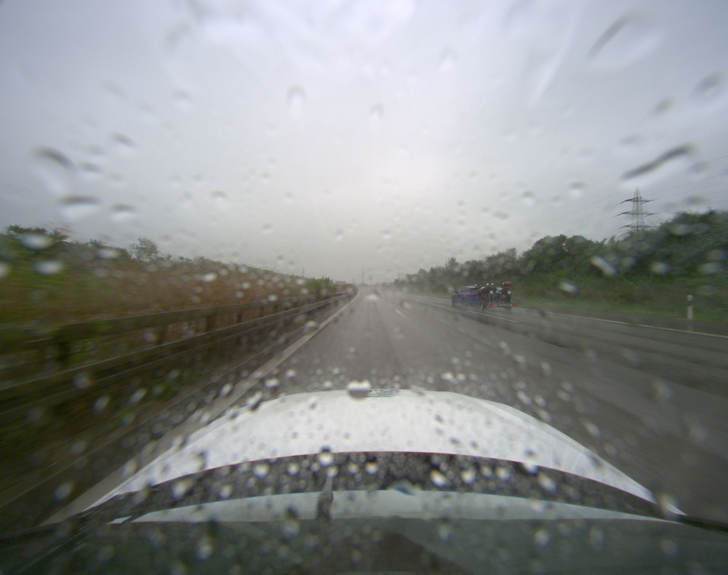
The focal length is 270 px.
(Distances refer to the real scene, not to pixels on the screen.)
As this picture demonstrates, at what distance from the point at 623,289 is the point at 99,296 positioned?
26157mm

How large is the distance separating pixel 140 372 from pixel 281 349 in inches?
138

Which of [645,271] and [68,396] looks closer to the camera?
[68,396]

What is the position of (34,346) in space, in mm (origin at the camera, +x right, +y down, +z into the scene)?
(-3022, 542, 2458)

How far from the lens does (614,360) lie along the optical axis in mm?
5477

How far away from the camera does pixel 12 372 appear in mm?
2423

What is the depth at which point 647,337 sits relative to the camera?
766cm

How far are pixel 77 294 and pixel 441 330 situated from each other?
858 centimetres

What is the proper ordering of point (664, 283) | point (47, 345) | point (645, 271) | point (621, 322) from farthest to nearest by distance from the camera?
point (645, 271) → point (664, 283) → point (621, 322) → point (47, 345)

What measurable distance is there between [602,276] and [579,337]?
2126cm

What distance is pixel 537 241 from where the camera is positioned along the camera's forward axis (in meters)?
30.0

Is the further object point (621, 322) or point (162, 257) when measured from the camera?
point (621, 322)

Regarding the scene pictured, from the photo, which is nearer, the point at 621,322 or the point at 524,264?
the point at 621,322

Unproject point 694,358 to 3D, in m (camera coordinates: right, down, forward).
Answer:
(6.78, 1.49, 5.67)

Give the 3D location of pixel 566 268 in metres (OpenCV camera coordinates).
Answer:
(19.80, -1.73, 27.27)

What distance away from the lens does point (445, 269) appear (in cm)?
7363

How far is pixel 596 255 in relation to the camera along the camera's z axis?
76.8 feet

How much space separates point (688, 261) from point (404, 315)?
61.1ft

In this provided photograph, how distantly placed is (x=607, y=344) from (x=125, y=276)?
10.0 meters

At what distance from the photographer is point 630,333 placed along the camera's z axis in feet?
26.5

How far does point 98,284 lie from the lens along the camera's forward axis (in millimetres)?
3259

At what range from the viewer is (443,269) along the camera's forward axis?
7490cm

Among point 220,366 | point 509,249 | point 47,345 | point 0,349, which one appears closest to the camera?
point 0,349
